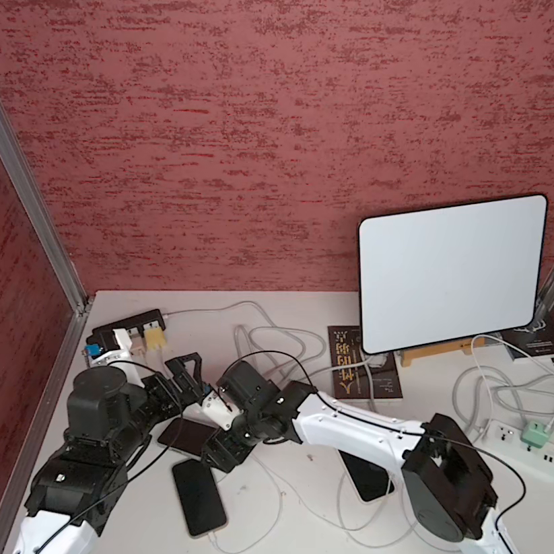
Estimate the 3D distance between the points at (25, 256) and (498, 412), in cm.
105.7
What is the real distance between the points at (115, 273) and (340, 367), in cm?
60.9
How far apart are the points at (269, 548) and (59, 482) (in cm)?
45.4
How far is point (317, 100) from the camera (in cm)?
88.2
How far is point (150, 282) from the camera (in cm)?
123.8
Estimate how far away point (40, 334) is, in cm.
109.8
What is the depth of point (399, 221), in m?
0.94
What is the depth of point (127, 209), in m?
1.07
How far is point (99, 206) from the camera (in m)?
1.06
